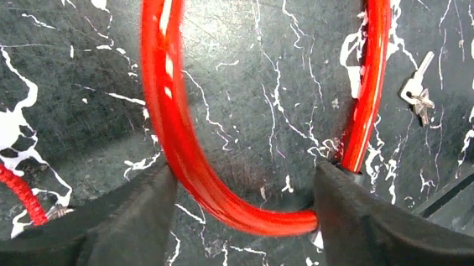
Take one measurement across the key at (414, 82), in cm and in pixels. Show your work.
Actual size ≈ 3.7 cm
Opposite edges: (407, 101), (425, 55)
Size in the image = √((425 - 407)² + (101 - 55)²) = 49 px
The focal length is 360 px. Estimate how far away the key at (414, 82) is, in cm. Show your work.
Depth = focal length · actual size / size in the image = 360 · 3.7 / 49 = 27.2 cm
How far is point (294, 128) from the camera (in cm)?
23.1
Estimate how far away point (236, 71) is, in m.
0.192
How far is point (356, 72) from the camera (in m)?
0.240
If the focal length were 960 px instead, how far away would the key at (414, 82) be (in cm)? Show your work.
Depth = focal length · actual size / size in the image = 960 · 3.7 / 49 = 72.5 cm
